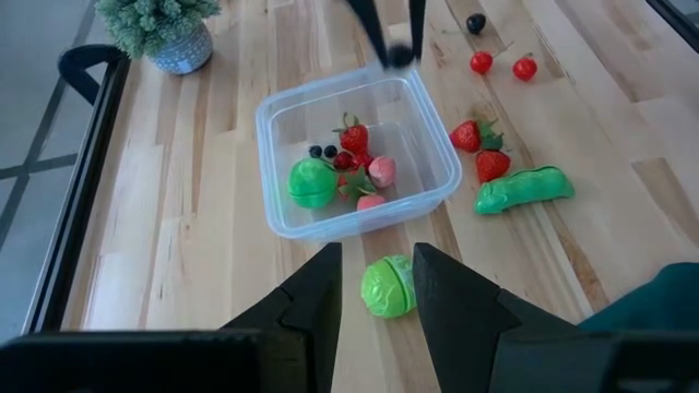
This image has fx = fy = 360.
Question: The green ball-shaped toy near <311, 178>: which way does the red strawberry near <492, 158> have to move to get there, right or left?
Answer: left

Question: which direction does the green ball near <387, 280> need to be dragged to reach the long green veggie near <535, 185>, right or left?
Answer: right

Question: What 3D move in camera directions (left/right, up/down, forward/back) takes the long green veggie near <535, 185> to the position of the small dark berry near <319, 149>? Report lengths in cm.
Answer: 20.6 cm left, then 4.4 cm up, then 7.5 cm forward

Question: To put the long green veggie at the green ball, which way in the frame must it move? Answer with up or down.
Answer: down

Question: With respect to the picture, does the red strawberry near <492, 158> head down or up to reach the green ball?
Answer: down

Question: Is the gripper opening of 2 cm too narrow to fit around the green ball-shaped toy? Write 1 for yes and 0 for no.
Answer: 1

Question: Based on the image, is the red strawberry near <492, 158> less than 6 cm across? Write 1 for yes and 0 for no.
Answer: 1

